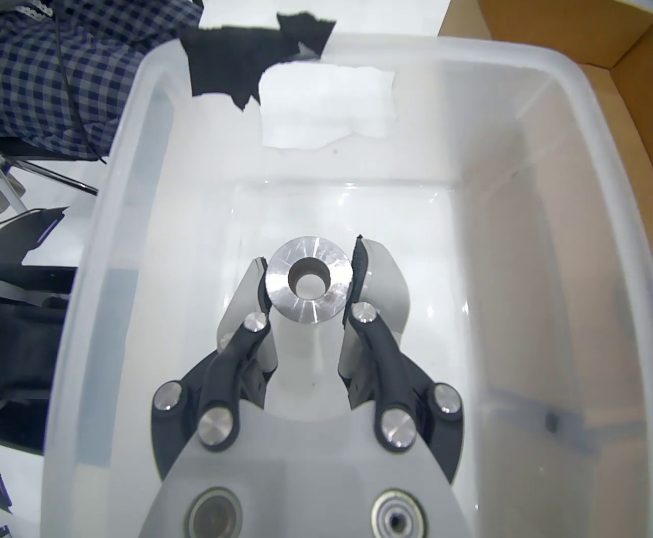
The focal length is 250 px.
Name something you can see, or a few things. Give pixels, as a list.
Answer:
- clamped metal ring (309, 286)
- clear bin (510, 153)

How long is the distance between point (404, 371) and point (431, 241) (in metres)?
0.131

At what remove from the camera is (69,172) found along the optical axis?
560 mm

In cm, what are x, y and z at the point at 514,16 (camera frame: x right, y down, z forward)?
(18.3, -22.4, 19.4)

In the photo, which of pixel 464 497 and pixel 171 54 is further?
pixel 464 497

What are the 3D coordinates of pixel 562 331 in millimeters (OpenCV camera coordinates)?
(108, 32, 98)

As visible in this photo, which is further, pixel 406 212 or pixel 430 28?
pixel 430 28

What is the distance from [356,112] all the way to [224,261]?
130 mm

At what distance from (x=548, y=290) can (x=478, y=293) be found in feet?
0.171

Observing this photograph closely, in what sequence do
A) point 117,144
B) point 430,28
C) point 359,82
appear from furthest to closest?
point 430,28 > point 359,82 > point 117,144

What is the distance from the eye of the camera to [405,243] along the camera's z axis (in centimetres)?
17.9

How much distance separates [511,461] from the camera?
0.118 metres

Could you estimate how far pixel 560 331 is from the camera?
0.099 m

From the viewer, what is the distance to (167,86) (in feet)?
0.356

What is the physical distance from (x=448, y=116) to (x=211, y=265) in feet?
0.580

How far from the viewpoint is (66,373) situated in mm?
69

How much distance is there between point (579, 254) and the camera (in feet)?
0.303

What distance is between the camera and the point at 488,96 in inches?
4.55
